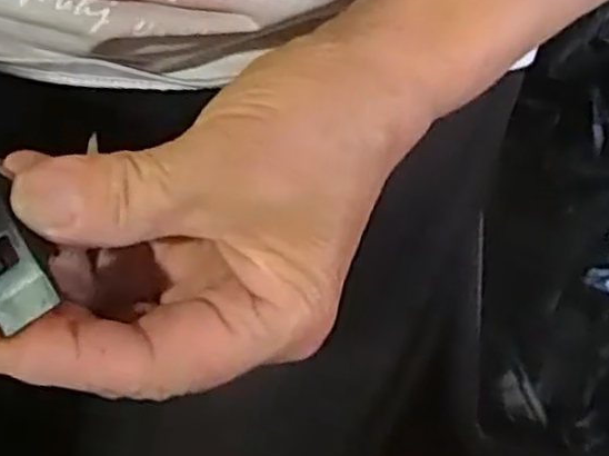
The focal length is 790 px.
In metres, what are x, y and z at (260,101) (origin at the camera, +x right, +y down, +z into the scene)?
(-0.012, -0.034, 0.212)

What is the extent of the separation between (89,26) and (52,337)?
0.364 feet

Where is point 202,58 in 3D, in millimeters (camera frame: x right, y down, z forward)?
(-40, -66, 304)

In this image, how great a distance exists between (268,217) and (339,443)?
0.169m

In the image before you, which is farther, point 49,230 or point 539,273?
point 539,273

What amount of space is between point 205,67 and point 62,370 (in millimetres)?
152

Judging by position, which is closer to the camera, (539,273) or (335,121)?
(335,121)

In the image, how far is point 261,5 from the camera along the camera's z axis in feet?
0.853

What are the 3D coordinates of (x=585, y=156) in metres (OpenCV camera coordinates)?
(0.182, -0.050, 0.568)

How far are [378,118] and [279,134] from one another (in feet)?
0.102

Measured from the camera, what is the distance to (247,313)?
0.701 feet

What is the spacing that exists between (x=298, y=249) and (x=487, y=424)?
0.365 meters

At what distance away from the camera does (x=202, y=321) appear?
21.0 centimetres

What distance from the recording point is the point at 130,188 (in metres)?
0.200

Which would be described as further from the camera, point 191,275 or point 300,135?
point 191,275

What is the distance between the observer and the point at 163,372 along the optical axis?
20.3cm

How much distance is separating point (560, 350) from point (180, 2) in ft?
1.300

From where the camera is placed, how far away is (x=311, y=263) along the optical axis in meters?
0.219

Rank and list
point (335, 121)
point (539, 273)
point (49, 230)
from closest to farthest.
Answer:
point (49, 230)
point (335, 121)
point (539, 273)

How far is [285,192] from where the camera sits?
0.673 feet

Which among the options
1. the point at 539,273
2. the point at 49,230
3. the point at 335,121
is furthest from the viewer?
the point at 539,273

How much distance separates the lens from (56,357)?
19.2cm

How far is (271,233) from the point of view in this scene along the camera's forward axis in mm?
212
